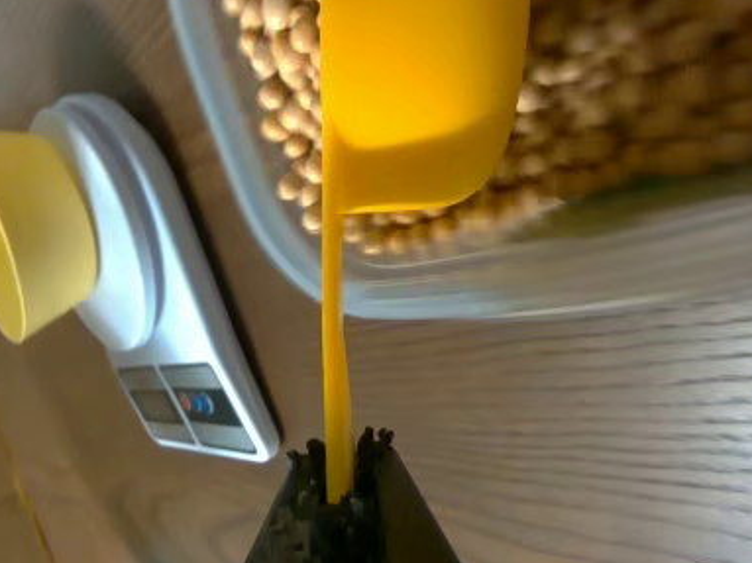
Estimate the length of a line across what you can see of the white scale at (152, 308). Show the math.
True size ≈ 21.4 cm
Opposite edges: (66, 99), (210, 453)
Size in pixels = √((210 − 66)² + (453 − 99)²) = 382 px
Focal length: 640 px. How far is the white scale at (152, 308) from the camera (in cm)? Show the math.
Depth = focal length × true size ÷ size in pixels = 640 × 21.4 ÷ 382 = 35.9 cm
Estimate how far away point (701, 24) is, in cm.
10.4
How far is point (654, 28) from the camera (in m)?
0.112
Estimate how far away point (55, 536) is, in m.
0.948
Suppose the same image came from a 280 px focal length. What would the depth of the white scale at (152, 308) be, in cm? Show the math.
Depth = focal length × true size ÷ size in pixels = 280 × 21.4 ÷ 382 = 15.7 cm
